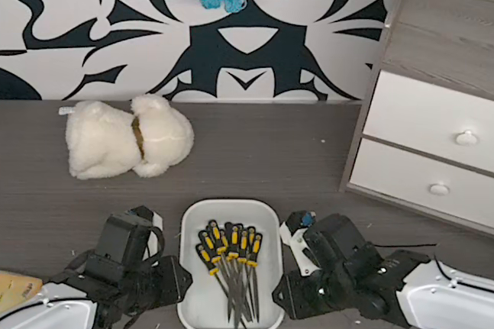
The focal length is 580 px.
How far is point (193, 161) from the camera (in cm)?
109.8
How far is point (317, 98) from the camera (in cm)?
126.2
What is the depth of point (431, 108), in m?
0.824
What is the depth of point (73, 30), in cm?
113.2
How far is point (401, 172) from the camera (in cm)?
94.4
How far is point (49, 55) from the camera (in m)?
1.173
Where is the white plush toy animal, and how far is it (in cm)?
(103, 140), 101.0 cm
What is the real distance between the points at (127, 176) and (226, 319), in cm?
33.4
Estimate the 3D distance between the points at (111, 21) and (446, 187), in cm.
68.5
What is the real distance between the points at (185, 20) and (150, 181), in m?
0.316
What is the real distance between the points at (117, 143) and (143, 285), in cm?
33.1
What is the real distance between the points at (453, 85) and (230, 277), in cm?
45.8
